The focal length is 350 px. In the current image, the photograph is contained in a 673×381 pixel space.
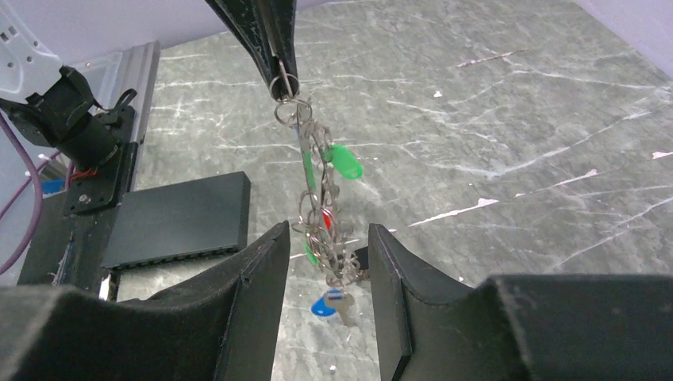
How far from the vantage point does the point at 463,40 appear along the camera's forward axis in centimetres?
52.9

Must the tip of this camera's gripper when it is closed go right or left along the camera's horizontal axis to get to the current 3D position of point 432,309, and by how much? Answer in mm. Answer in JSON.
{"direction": "right", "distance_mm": 18}

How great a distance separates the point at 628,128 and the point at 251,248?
466mm

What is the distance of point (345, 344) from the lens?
1.030 ft

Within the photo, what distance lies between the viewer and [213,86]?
0.57 metres

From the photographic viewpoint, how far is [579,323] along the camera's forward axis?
1.23 inches

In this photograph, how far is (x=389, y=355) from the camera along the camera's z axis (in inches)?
3.39

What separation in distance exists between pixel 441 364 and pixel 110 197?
0.51 meters

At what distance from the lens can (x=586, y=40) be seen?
486 millimetres

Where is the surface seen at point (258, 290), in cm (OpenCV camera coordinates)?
(-2.3, 2.8, 9.4)

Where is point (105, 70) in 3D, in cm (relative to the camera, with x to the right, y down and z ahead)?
(-45.4, -22.7, 65.1)

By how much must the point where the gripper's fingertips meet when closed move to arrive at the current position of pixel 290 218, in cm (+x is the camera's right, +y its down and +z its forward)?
(-5.4, 1.6, 25.0)

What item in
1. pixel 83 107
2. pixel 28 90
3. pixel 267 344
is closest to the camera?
pixel 267 344

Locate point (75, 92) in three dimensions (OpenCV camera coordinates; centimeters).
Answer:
(-32.9, -11.9, 42.0)

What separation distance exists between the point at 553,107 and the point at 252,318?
46.6 cm

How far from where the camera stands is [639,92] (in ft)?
1.38

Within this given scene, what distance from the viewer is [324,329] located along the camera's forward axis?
32.5 centimetres

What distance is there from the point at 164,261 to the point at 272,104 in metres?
0.27

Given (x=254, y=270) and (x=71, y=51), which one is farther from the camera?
(x=71, y=51)

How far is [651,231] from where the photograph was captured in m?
0.33

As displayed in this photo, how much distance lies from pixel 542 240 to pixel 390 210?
0.15 meters

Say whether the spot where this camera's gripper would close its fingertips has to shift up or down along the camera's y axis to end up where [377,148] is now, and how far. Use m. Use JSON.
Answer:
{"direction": "up", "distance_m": 0.069}

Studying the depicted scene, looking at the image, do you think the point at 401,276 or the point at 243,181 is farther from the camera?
the point at 243,181

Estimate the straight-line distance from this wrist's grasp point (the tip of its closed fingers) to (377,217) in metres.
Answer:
0.24

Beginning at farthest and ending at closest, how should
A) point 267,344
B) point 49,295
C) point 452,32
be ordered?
point 452,32 > point 267,344 > point 49,295

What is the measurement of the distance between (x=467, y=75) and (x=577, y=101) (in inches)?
5.54

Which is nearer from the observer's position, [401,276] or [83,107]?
[401,276]
